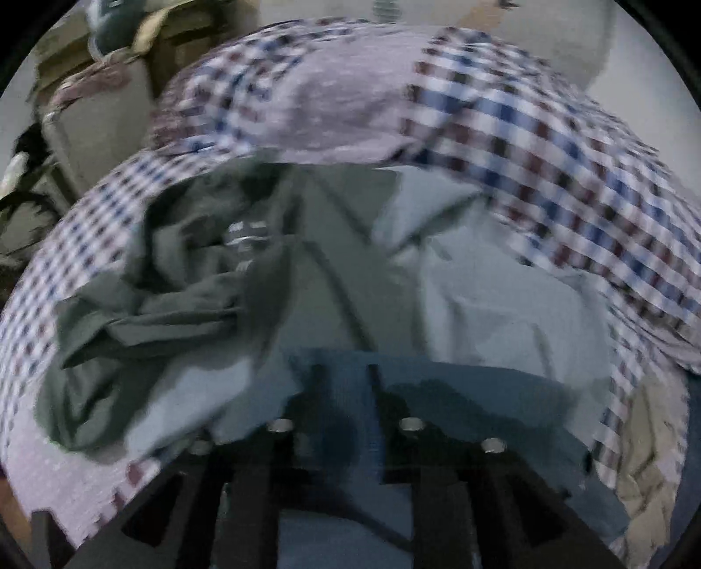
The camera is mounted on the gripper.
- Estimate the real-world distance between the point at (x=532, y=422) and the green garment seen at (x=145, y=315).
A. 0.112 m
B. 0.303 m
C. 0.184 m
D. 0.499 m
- B.
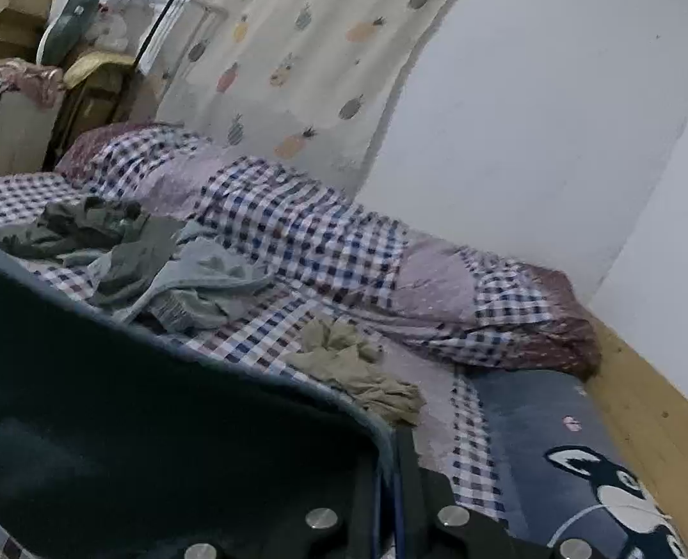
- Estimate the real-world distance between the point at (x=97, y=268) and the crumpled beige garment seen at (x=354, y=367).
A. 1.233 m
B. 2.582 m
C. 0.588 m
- C.
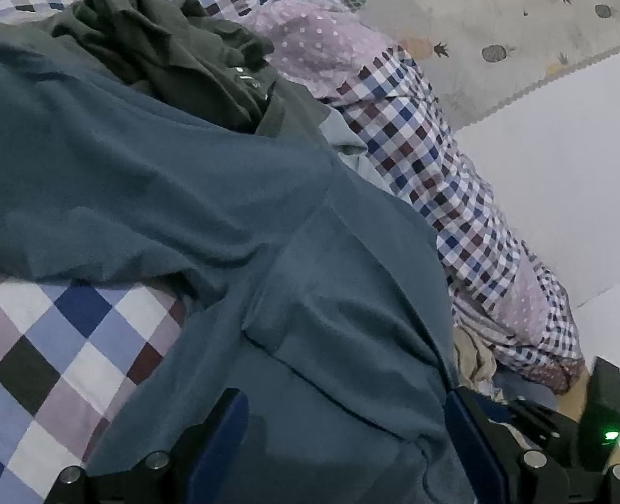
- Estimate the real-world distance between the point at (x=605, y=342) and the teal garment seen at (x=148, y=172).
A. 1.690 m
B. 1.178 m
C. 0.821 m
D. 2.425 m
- A.
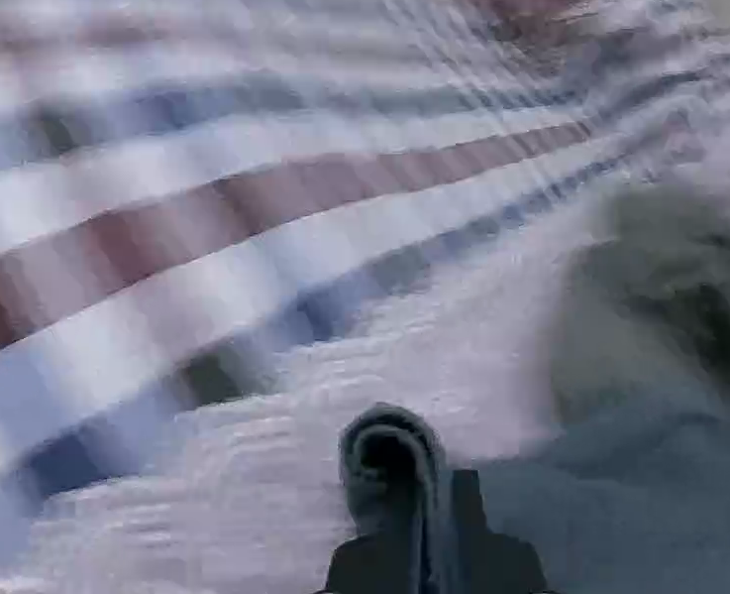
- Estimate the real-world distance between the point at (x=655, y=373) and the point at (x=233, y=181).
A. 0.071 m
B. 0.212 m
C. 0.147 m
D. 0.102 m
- B.
